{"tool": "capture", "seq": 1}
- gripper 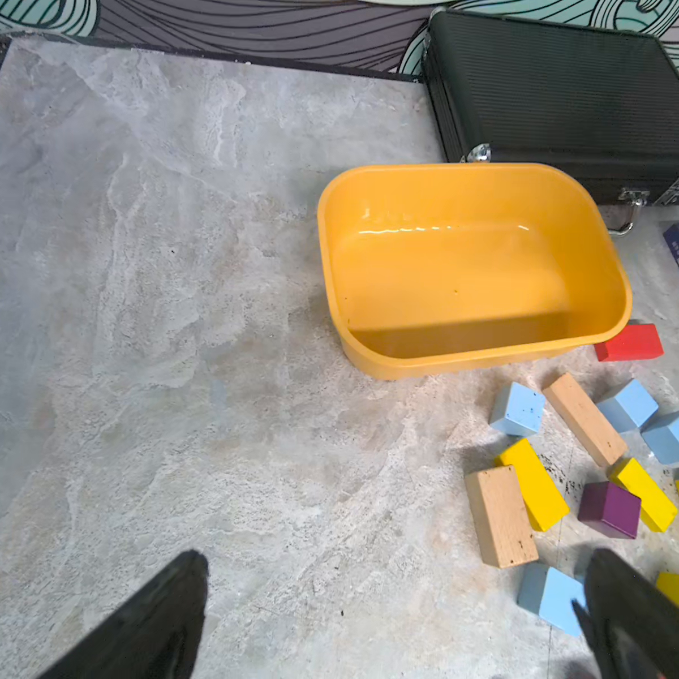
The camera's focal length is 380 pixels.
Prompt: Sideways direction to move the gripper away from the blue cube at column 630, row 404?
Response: left

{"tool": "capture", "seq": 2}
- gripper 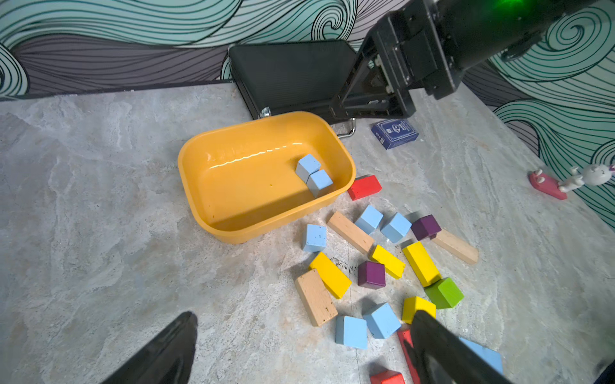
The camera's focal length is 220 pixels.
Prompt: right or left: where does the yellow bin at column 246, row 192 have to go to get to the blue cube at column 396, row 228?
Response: right

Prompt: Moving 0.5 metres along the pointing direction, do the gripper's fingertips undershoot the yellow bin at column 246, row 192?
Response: no

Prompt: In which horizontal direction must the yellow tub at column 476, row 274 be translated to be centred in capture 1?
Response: left

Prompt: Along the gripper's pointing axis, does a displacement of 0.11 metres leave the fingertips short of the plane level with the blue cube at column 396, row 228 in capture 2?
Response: yes

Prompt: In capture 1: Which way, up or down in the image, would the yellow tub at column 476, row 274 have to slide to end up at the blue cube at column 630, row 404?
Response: down

